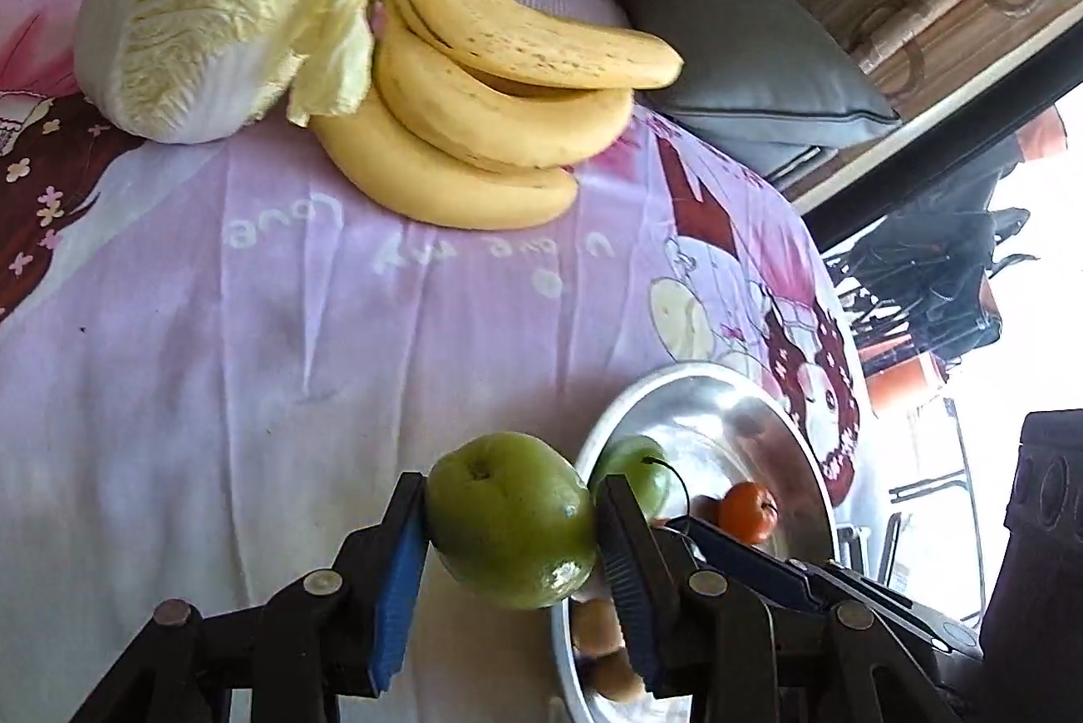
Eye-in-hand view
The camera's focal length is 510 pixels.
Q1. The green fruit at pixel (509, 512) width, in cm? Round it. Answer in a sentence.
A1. The width across the green fruit at pixel (509, 512) works out to 3 cm.

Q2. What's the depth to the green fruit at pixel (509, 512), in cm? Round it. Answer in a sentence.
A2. Along the camera's viewing axis, the green fruit at pixel (509, 512) is 10 cm out.

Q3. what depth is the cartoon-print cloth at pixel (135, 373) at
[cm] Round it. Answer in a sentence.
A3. The cartoon-print cloth at pixel (135, 373) is at a depth of 15 cm.

